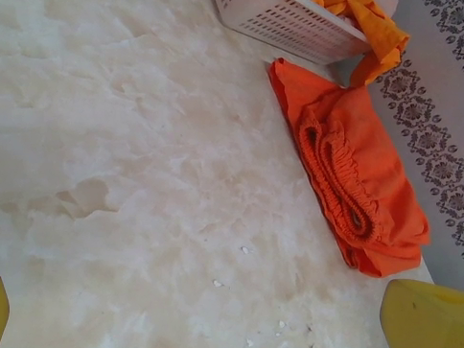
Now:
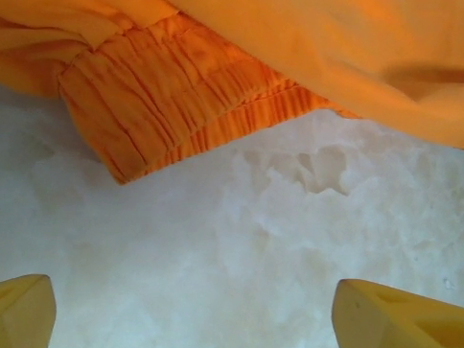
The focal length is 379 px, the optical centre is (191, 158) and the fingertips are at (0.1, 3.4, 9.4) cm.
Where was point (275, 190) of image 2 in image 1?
[40, 226]
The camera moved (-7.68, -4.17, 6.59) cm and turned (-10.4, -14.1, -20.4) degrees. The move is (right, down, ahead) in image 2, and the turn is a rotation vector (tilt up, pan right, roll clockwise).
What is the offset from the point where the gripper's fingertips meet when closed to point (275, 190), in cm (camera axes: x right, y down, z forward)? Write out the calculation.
Same point in image 1: (40, 226)
Lens distortion: small
Without the rotation = (40, 226) rotated by (10.4, 14.1, 20.4) degrees = (138, 119)
Shift in x = 138 - 275 = -137 px
Pixels from centre = 138 - 191 = -53 px
Depth = (focal length * move right - pixels from centre * move ahead) / shift = (379 * (-7.68) - (-53) * 6.59) / (-137) = (-2910.72 - (-349.27)) / (-137) = -2561.45 / (-137) = 18.7 cm
Right of the camera = (x - centre x) * depth / focal length = (275 - 191) * 18.7 / 379 = 4.1 cm
Down from the camera = (y - centre y) * depth / focal length = (190 - 158) * 18.7 / 379 = 1.6 cm
Offset = (right, down, depth) - fingertips = (4.1, 1.6, 18.7) - (0.1, 3.4, 9.4) = (4.0, -1.8, 9.3) cm
Is that point where the fingertips would close? no
